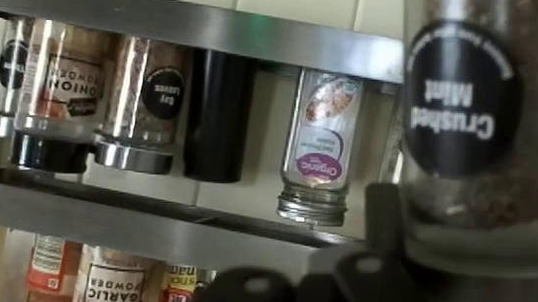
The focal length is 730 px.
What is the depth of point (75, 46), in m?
0.435
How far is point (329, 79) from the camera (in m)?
0.426
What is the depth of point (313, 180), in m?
0.428
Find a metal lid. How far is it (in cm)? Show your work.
Position in the image: (140, 159)
Edges: (95, 152), (171, 164)
Apparent size = sqrt((171 - 95)**2 + (164 - 152)**2) = 77 px
Actual size ~ 4.4 cm
Depth = focal length * actual size / apparent size = 730 * 4.4 / 77 = 41.7 cm
